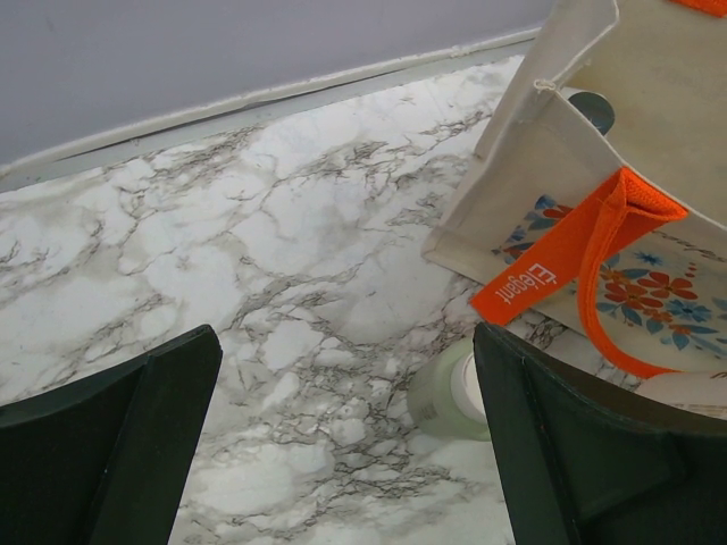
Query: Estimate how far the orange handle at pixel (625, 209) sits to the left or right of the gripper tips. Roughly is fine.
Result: Right by 14cm.
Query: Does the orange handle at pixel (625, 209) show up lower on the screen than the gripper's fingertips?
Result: No.
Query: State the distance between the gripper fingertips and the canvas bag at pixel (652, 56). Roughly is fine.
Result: 32cm.
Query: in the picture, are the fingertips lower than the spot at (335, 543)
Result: No.
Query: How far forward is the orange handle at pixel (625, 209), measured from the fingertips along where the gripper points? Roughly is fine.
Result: 9cm.
